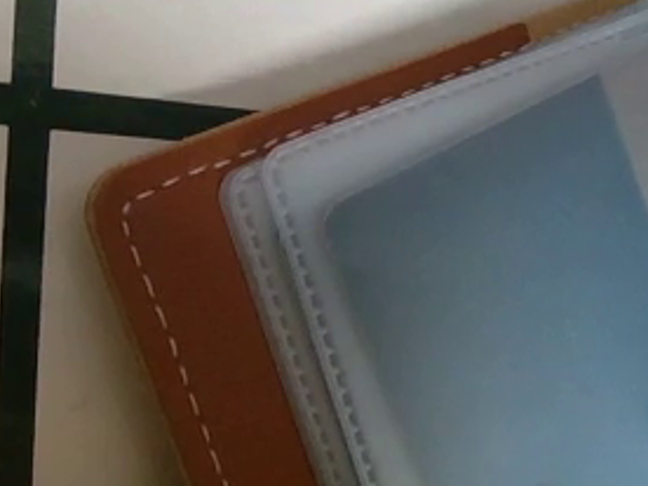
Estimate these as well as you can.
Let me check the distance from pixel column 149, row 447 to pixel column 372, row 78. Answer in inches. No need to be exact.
approximately 2 inches
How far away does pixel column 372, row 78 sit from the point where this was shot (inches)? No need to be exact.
approximately 4 inches
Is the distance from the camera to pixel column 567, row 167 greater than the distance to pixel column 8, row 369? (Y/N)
Y
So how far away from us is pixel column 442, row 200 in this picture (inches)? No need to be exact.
approximately 4 inches
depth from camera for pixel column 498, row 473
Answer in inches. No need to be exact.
approximately 4 inches
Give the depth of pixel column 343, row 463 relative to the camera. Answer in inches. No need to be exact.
approximately 4 inches
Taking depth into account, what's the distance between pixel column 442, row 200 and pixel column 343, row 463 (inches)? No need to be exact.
approximately 1 inch
